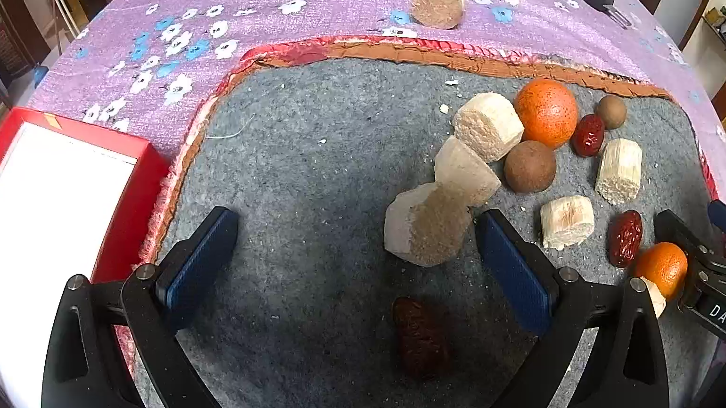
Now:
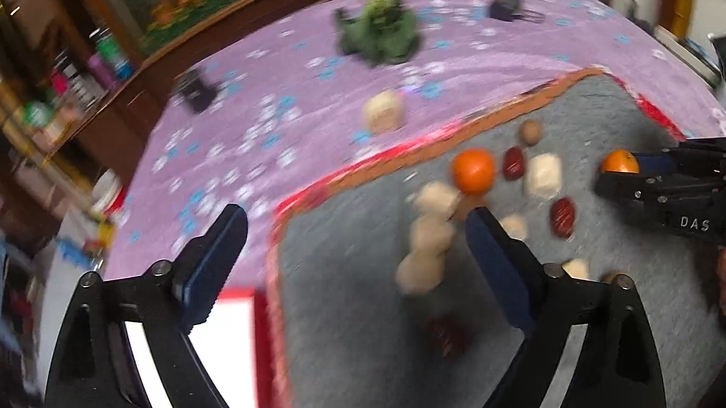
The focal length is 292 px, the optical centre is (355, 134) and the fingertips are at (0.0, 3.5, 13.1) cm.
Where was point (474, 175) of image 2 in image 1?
[551, 115]
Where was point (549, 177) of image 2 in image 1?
[632, 173]
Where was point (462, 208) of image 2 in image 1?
[518, 154]
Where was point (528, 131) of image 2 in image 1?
[612, 109]
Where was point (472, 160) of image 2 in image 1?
[552, 95]
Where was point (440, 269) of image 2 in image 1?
[460, 234]
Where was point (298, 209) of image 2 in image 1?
[273, 61]
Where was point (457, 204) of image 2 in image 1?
[512, 145]
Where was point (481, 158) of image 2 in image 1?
[563, 99]
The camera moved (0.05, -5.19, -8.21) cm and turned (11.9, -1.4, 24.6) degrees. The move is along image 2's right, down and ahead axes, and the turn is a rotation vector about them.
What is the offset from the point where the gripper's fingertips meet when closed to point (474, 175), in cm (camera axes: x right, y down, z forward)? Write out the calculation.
Same point in image 1: (551, 115)
Lens distortion: too large to triangulate
Depth by eye ≈ 19.1 cm
Right of the camera ≈ 8.3 cm
Down from the camera ≈ 2.9 cm
From the fingertips = (right, down, depth) - fingertips = (8.3, 2.9, 19.1) - (0.0, 3.5, 13.1) = (8.3, -0.6, 6.0) cm
Between the fingers? no
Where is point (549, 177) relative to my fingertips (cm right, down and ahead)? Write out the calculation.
Same point in image 1: (632, 173)
Lens distortion: too large to triangulate
Depth by eye ≈ 17.1 cm
Right of the camera ≈ 13.7 cm
Down from the camera ≈ 3.0 cm
From the fingertips = (right, down, depth) - fingertips = (13.7, 3.0, 17.1) - (0.0, 3.5, 13.1) = (13.7, -0.5, 4.0) cm
Between the fingers? no
